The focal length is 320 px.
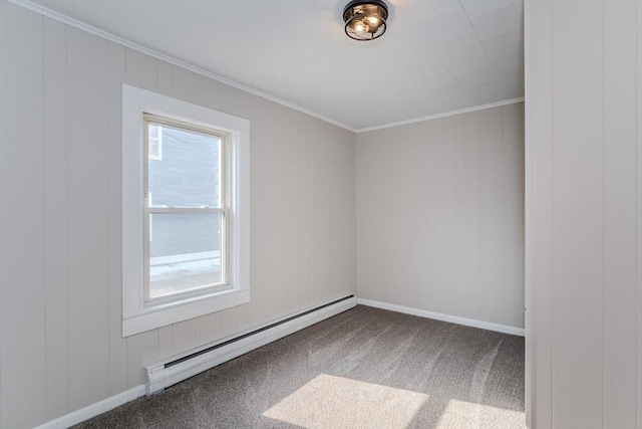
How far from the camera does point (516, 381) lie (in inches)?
95.8

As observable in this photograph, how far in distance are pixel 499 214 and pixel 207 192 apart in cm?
309

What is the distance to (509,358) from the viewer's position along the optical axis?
2.83 meters

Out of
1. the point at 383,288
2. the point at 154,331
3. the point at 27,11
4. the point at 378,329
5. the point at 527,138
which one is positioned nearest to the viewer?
the point at 527,138

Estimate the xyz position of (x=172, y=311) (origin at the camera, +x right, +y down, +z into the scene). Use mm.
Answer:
(-1166, 762, 2469)

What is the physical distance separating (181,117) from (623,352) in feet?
9.64

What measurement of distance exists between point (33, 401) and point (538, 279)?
277 cm

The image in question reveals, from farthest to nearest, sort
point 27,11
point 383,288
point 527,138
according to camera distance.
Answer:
point 383,288, point 27,11, point 527,138

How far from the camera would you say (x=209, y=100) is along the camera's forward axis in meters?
2.74

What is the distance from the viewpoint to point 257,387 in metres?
2.37

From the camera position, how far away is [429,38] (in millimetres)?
2168

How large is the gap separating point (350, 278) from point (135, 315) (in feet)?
9.41

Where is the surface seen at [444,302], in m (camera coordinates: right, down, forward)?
(1.52, 1.08, 3.87)

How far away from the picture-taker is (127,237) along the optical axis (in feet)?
7.30

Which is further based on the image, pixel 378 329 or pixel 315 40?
pixel 378 329

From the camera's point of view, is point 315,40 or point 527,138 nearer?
point 527,138

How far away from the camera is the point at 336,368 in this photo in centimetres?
268

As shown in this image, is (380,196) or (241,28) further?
(380,196)

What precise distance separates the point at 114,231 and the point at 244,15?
1.65 m

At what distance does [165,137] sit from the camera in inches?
101

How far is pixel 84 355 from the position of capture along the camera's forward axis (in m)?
2.02

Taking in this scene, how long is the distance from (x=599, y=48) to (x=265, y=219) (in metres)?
2.72

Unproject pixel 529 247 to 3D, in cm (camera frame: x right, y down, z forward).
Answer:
(94, 15, 142)
